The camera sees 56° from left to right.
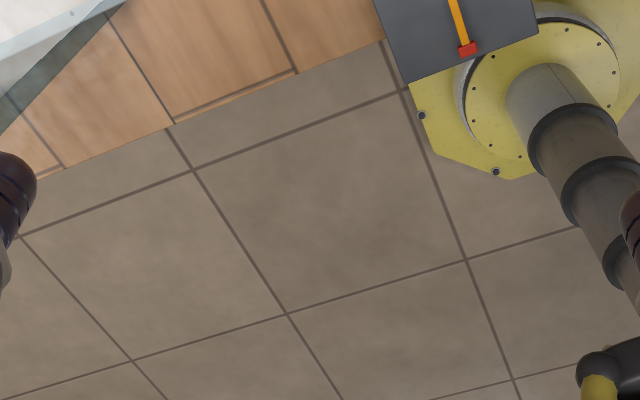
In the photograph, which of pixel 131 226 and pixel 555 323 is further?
pixel 555 323

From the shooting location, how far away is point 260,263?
1918mm

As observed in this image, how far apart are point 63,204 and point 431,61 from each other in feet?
4.87

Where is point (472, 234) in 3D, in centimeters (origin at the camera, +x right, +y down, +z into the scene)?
(46.2, 10.5, 183.6)

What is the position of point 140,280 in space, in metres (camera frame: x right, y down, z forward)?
(-0.584, 0.262, 1.970)

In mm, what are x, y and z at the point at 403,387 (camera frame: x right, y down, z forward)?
(310, 697, 2250)

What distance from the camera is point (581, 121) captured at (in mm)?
1147

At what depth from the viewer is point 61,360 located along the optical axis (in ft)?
7.22

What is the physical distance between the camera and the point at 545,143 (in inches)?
46.41

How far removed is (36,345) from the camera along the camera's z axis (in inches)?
84.93

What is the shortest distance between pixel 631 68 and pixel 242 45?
1.21m

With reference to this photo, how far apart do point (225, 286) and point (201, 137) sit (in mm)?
552

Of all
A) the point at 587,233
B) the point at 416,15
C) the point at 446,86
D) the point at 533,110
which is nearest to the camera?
the point at 416,15

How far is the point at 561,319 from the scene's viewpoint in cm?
203.3

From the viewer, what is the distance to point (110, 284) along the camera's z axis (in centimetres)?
198.2

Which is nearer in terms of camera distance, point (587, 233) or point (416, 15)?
point (416, 15)

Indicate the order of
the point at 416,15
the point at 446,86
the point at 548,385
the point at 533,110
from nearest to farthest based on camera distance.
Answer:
the point at 416,15, the point at 533,110, the point at 446,86, the point at 548,385

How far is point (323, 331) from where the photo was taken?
208.8cm

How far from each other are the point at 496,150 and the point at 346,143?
40.4cm

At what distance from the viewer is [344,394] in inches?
89.75

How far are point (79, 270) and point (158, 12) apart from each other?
153.7 centimetres

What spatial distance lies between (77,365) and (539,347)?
1.66 metres

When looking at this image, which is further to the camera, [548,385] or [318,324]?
[548,385]
